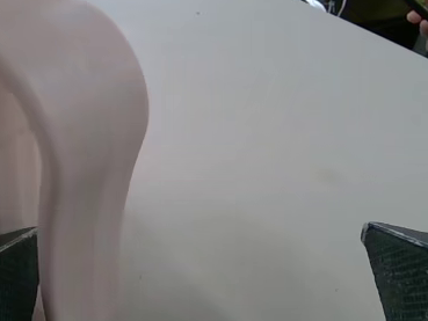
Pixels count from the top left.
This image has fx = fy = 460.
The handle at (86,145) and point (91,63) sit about 0.5 in from each other.
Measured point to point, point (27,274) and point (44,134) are 1.3 in apart.
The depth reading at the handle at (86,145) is 2.5 in.
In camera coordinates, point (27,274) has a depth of 3.1 in.
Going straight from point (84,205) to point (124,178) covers 0.4 in.
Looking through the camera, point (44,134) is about 2.3 in away.
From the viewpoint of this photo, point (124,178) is 3.1 in away.
